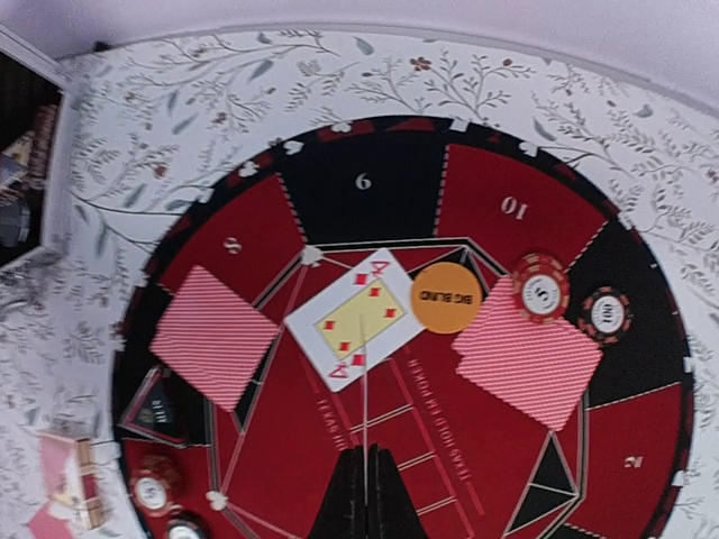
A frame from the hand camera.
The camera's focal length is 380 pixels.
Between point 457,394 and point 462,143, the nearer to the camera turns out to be point 457,394.
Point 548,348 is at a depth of 23.8cm.
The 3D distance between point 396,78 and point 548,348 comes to 24.9cm.
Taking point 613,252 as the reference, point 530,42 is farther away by 4.9cm.
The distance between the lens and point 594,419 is 22.3cm.
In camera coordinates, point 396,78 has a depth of 30.2cm.
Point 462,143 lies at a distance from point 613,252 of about 14.4cm.
